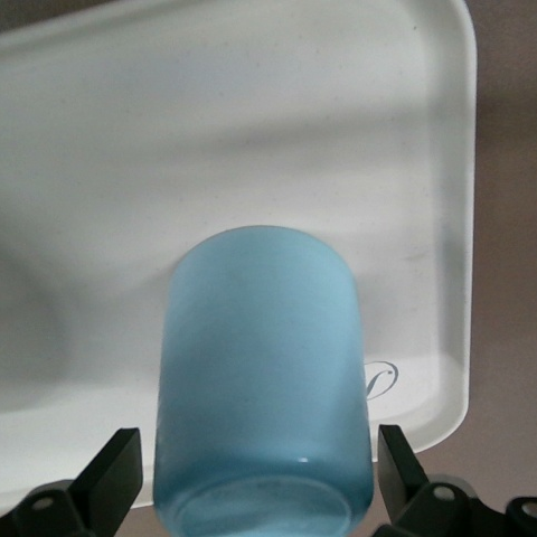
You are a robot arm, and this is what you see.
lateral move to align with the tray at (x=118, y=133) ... 0.043 m to the left.
